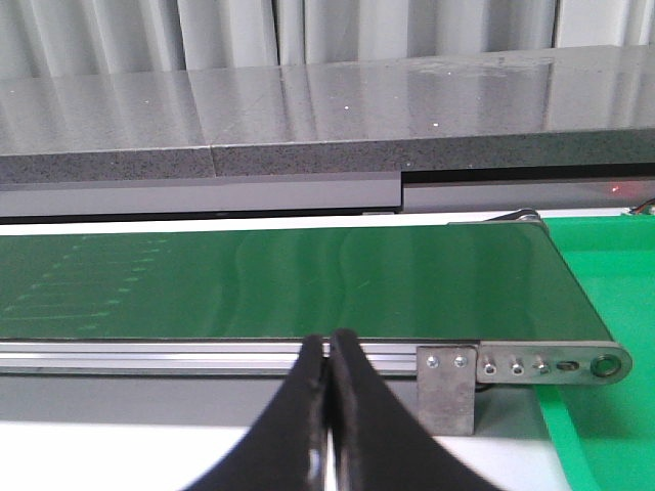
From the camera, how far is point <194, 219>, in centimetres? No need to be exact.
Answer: 65
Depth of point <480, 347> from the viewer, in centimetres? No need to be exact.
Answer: 29
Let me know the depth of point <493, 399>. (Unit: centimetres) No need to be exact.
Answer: 34
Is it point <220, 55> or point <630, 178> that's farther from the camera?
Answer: point <220, 55>
